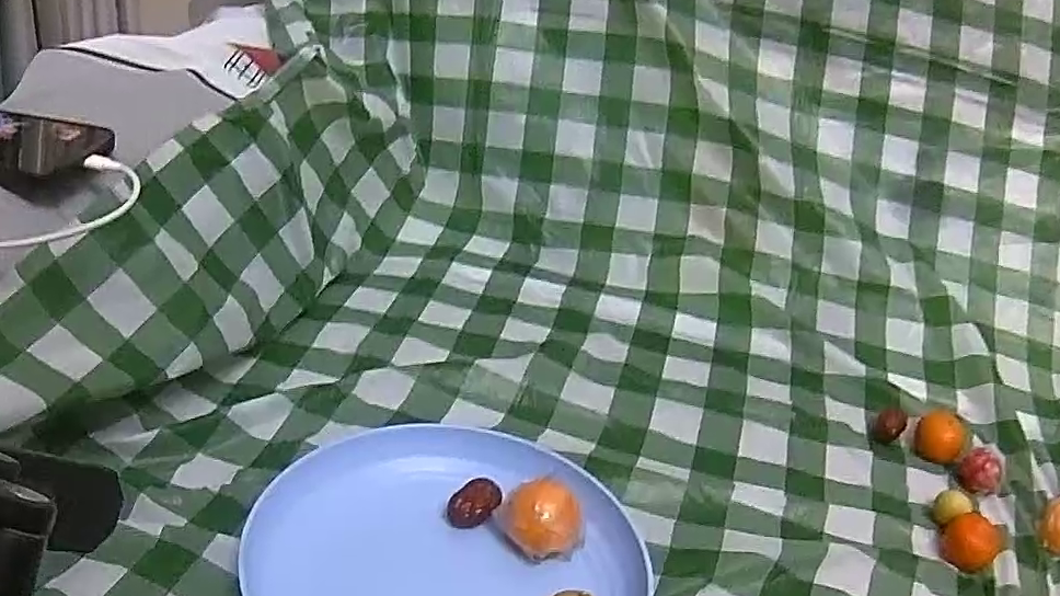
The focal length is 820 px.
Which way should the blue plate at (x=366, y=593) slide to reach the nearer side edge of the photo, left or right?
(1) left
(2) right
(1)
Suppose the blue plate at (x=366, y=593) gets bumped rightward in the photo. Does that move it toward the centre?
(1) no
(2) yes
(2)
